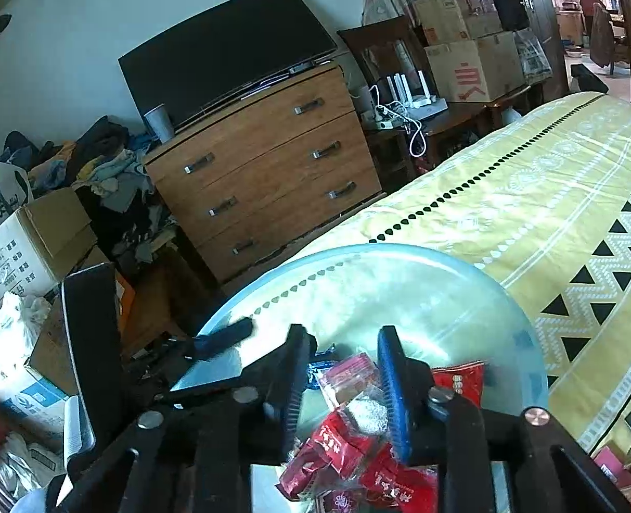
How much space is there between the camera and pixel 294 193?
45.31 inches

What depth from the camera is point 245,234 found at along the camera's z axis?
3.757 ft

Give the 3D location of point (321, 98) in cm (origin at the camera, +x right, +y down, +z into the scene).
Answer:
(1.2, -55.6, 103.0)

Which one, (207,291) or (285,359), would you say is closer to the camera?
(285,359)

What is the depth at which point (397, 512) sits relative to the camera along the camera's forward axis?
0.731 feet

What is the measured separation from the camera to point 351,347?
0.403 meters

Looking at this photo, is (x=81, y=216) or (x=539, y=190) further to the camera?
(x=81, y=216)

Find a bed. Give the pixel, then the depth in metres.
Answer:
[578,178], 0.459 metres

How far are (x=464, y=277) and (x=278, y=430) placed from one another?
265mm

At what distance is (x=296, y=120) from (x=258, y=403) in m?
1.087

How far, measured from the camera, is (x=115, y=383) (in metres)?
0.114

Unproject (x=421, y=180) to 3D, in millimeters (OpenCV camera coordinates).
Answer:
(231, -168, 661)

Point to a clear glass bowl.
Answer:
(448,272)

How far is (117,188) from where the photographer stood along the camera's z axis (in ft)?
3.247

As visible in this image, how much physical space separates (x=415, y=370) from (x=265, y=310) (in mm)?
336

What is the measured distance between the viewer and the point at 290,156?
42.70 inches

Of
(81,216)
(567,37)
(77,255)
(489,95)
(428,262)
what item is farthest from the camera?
(567,37)

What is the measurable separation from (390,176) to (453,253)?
37.45 inches

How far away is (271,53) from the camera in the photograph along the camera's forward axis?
106.7cm
